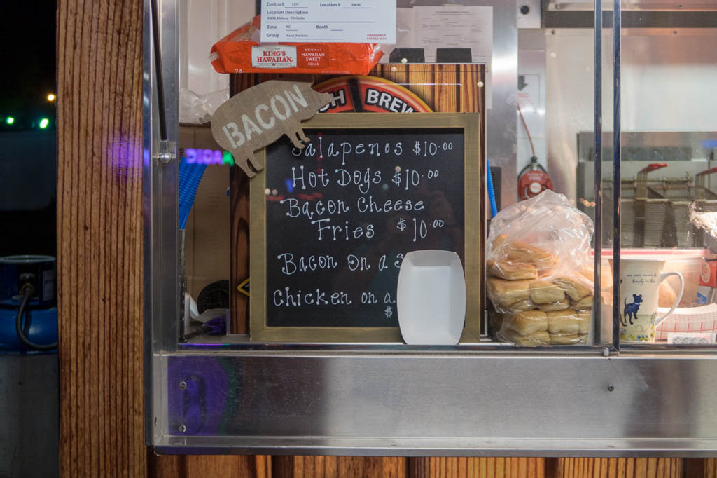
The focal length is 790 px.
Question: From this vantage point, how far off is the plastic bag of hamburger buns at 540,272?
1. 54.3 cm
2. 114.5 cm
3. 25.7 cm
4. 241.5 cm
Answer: 2.

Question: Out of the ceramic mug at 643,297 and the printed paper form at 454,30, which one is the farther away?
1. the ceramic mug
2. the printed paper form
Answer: 2.

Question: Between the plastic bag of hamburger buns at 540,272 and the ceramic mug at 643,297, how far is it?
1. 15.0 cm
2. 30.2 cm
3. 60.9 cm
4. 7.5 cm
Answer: 1.

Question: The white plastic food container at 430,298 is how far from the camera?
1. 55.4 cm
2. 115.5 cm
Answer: 2.

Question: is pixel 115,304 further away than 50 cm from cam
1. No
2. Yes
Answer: 2.

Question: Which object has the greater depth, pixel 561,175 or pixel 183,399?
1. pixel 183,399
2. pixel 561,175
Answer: 2.

